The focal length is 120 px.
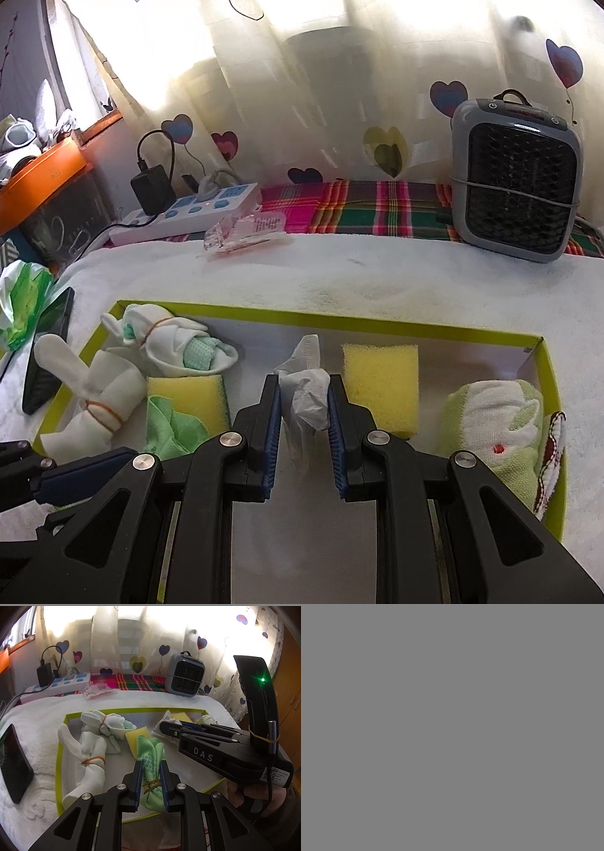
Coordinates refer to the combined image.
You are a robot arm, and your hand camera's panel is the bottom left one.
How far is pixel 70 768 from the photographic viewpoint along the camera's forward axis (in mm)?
123

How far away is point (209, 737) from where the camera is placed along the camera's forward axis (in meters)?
0.106

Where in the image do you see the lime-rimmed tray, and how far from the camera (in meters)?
(58, 763), 0.098 meters

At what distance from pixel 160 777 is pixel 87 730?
0.328ft

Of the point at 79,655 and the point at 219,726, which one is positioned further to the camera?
the point at 79,655

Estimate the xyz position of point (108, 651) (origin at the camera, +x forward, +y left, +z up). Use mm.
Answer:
(284, 133, 263)

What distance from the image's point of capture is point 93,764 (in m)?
0.106

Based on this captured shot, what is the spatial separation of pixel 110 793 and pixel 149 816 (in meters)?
0.048

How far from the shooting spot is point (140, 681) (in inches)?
14.58

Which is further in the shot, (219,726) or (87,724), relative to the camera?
(219,726)

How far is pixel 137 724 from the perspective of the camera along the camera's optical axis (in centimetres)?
19.9

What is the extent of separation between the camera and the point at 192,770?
16.7 cm

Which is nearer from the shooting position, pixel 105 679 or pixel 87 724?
pixel 87 724

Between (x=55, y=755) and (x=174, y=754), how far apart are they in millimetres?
186

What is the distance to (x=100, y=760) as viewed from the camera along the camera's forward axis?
0.377 feet

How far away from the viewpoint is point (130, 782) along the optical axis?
0.081 meters

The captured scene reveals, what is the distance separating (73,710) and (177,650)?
1.286 feet

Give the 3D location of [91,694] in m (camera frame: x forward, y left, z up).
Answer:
(0.222, 0.131, 0.087)
